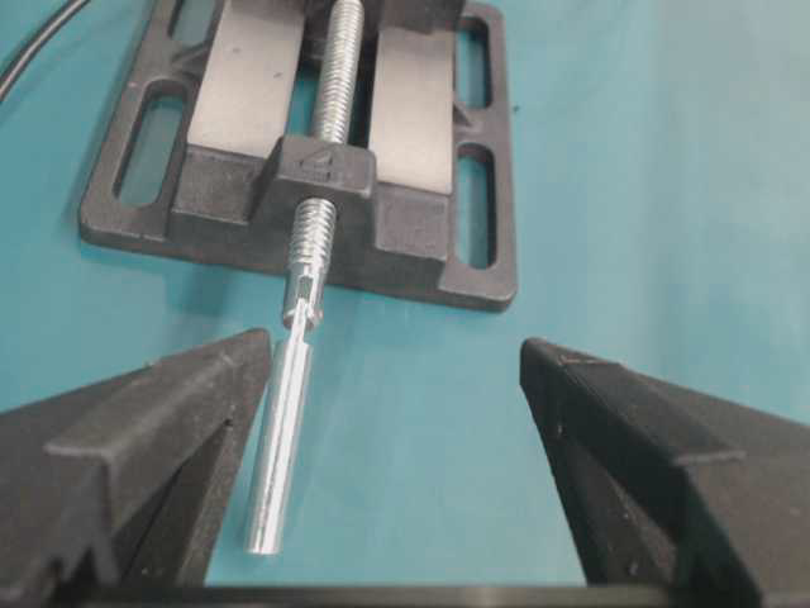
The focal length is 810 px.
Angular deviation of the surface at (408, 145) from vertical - 89 degrees
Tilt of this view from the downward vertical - 37 degrees
